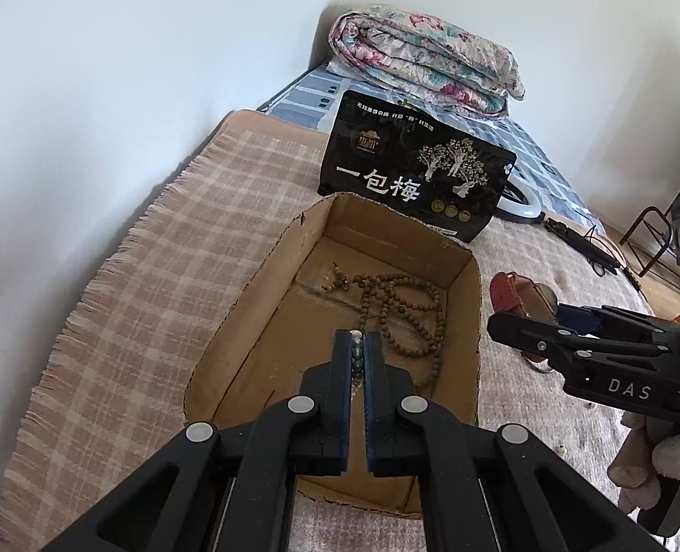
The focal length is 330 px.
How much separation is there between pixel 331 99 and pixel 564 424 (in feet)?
2.847

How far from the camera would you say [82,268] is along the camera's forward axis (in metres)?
0.244

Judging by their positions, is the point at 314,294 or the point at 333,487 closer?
the point at 333,487

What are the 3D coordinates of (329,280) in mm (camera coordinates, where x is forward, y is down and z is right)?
(315, 4, -10)

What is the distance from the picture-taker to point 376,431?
7.1 centimetres

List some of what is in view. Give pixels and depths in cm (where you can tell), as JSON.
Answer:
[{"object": "red-strapped watch", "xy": [510, 292], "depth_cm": 17.4}, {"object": "white pearl necklace", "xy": [355, 358]}, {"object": "cardboard box", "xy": [227, 342], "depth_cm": 20.4}]

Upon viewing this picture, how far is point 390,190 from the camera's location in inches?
15.73

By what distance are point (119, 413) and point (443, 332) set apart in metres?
0.294

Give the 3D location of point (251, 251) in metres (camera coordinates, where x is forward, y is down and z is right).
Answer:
(0.323, -0.024, -0.091)

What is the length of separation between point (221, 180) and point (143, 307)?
20.8 cm

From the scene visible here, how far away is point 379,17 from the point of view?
2.617 feet

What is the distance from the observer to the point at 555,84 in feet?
3.941

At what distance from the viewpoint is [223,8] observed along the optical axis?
0.307 metres

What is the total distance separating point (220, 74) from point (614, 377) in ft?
1.827

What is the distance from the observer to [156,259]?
0.923 feet

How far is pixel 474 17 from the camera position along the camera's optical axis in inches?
42.08

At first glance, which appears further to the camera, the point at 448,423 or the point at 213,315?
the point at 213,315

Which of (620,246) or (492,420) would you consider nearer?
(492,420)
